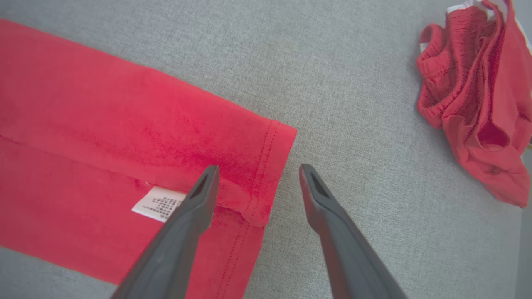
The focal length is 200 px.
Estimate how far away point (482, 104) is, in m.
0.145
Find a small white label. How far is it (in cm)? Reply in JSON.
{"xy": [158, 204], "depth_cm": 12.1}
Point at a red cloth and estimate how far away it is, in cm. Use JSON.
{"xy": [111, 128], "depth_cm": 14.5}
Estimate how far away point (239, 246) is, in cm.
15.0
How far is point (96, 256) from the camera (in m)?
0.138
